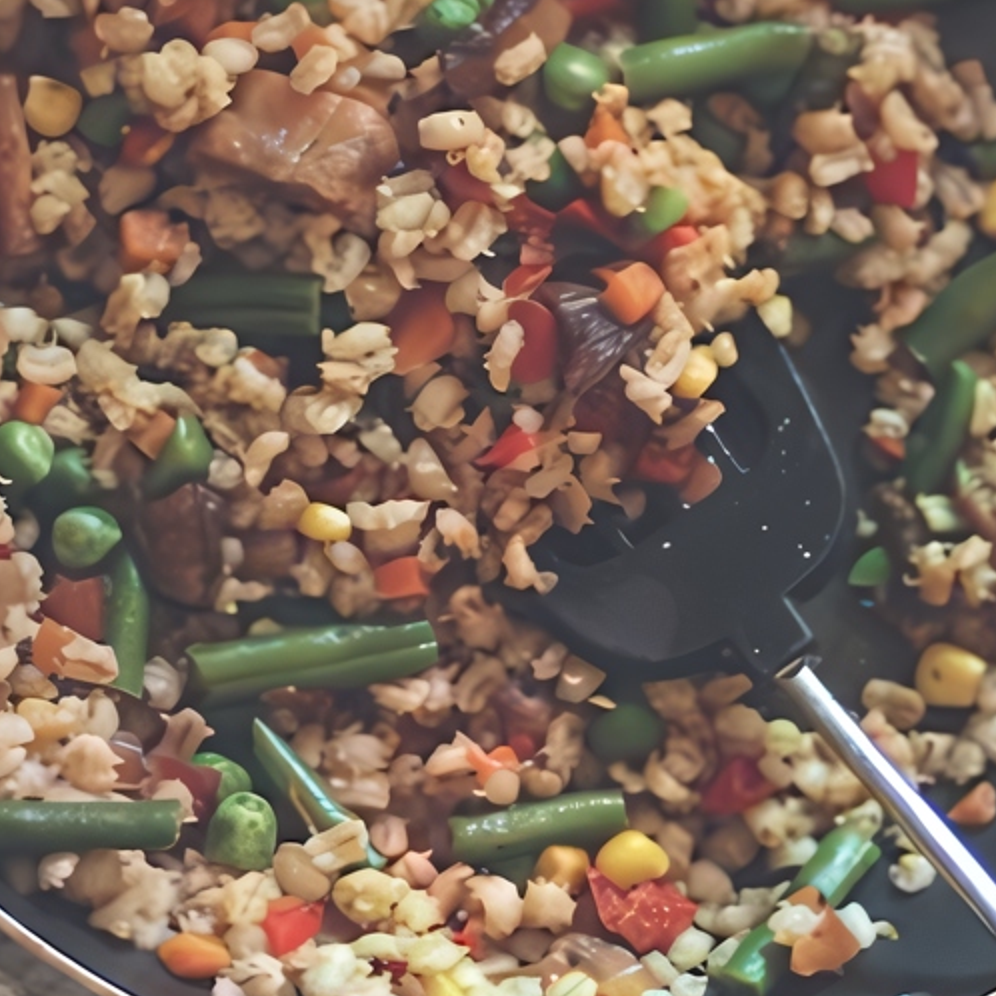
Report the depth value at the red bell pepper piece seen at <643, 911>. 44.2 centimeters
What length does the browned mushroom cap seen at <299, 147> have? 2.9 centimeters
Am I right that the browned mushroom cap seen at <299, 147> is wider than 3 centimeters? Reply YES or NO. NO
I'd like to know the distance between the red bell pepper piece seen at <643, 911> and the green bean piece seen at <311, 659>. 6.3 centimeters
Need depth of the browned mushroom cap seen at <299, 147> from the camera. 43.1 centimeters
